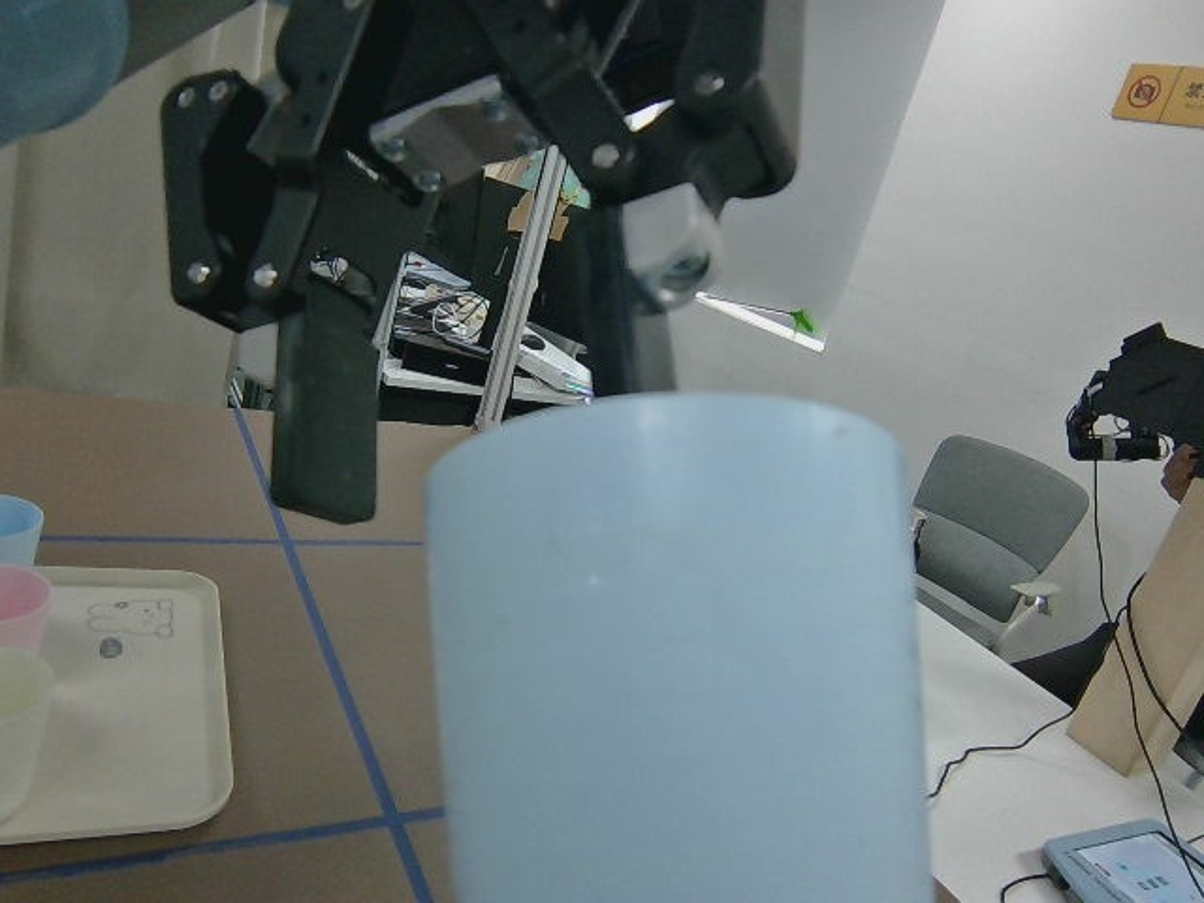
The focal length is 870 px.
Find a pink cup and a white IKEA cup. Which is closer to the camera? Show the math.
Pink cup: pixel (23, 587), depth ≈ 60.4 cm
White IKEA cup: pixel (674, 602), depth ≈ 12.1 cm
Comparison: 12.1 < 60.4
Answer: white IKEA cup
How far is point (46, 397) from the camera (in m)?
1.092
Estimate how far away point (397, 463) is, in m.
1.203
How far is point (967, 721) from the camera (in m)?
1.173
